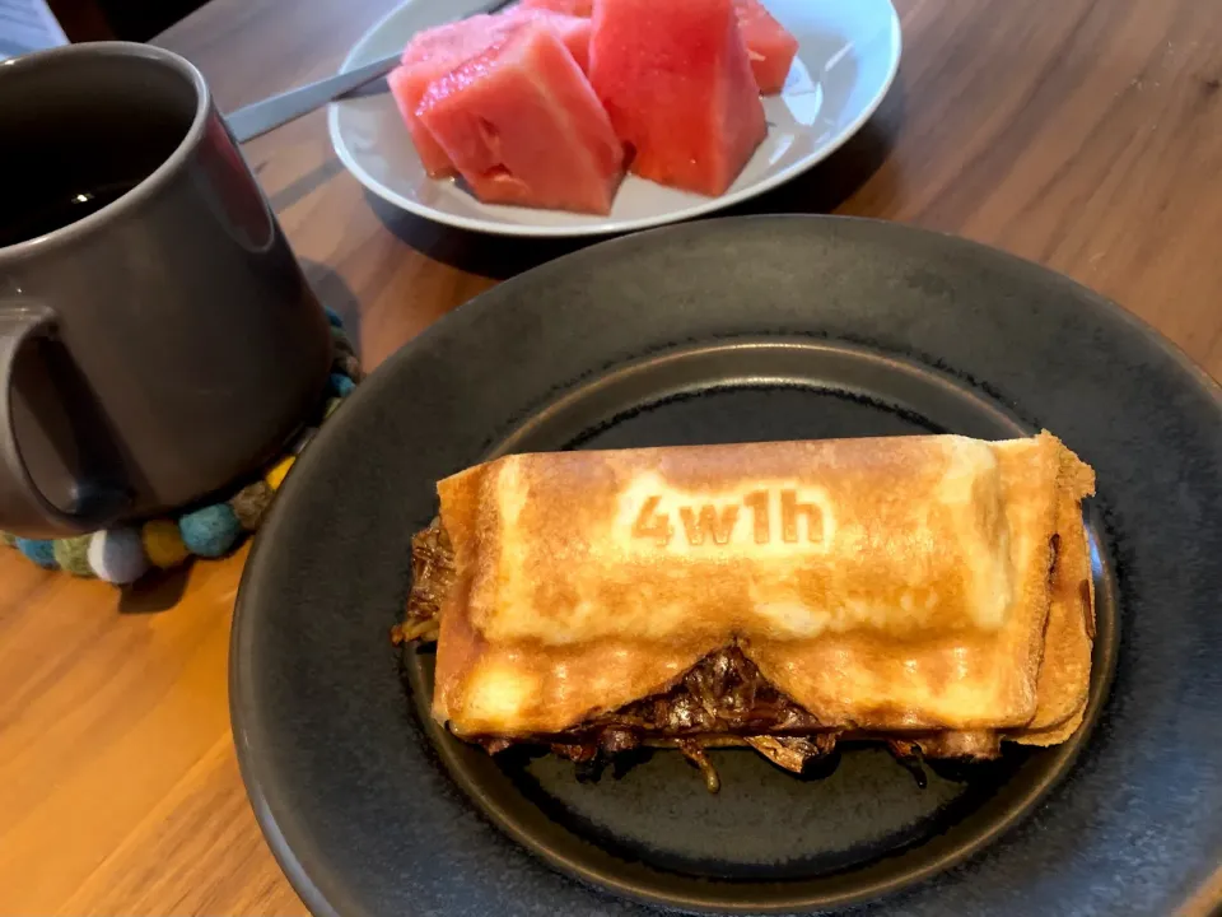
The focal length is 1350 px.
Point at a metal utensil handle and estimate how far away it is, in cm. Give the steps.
Pixel: (302, 99)
Endpoints: (231, 130), (397, 60)
Size in pixels = √((397 − 231)² + (130 − 60)²) = 180 px
Physical size ≈ 5.2 cm
Distance from the camera = focal length × physical size / size in pixels = 1350 × 5.2 / 180 = 39.0 cm
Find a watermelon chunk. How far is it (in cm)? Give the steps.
Pixel: (526, 126)
Endpoints: (455, 70), (612, 198)
Size in pixels = √((612 − 455)² + (198 − 70)²) = 203 px
Physical size ≈ 5.3 cm
Distance from the camera = focal length × physical size / size in pixels = 1350 × 5.3 / 203 = 35.2 cm
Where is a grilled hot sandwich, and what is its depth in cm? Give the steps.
Pixel: (761, 596)
Endpoints: (410, 606), (1087, 591)
Size in pixels = √((1087 − 410)² + (606 − 591)²) = 677 px
Physical size ≈ 13.2 cm
Distance from the camera = focal length × physical size / size in pixels = 1350 × 13.2 / 677 = 26.3 cm
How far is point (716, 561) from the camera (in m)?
0.261
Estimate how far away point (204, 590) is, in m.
0.311
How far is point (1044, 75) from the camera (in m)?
0.388
